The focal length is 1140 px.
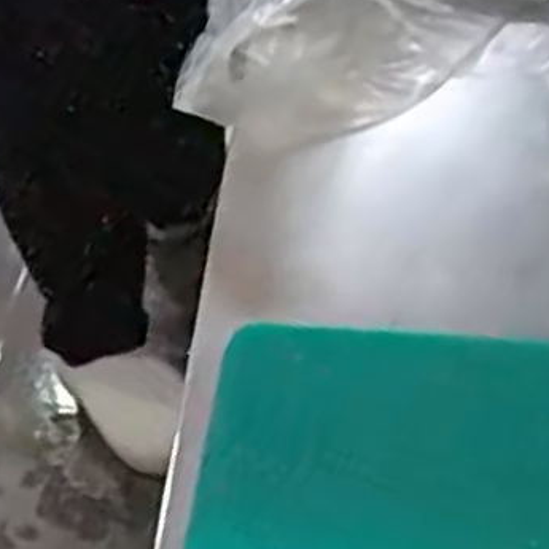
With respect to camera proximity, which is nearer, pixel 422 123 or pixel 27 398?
pixel 422 123

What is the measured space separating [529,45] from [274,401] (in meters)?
0.231

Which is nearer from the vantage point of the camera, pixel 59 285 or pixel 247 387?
pixel 247 387

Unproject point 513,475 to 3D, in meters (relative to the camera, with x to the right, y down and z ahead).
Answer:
(0.075, 0.063, 0.359)

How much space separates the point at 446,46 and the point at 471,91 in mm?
27

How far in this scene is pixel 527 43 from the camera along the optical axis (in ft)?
1.693

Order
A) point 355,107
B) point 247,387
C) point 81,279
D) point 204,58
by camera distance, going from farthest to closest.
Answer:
1. point 81,279
2. point 355,107
3. point 204,58
4. point 247,387

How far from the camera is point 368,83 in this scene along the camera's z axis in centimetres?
50.7

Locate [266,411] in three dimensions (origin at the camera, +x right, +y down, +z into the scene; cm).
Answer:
(-0.3, 4.5, 37.7)

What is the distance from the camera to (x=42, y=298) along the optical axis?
4.716 feet

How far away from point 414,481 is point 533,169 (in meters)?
0.158

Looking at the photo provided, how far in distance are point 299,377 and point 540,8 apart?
242 millimetres

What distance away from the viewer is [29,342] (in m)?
1.464

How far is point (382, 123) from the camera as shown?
0.497 m

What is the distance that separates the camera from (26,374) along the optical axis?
147.6 cm

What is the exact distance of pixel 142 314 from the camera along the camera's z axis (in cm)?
136.8

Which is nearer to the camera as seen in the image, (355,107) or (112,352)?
(355,107)

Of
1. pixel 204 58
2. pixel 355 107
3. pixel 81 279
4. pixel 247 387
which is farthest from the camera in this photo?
pixel 81 279

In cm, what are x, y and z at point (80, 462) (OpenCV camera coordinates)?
(-25.0, 24.1, 147.0)

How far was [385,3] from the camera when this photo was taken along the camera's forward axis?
1.672ft

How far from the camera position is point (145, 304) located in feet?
4.521

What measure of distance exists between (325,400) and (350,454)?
20 millimetres
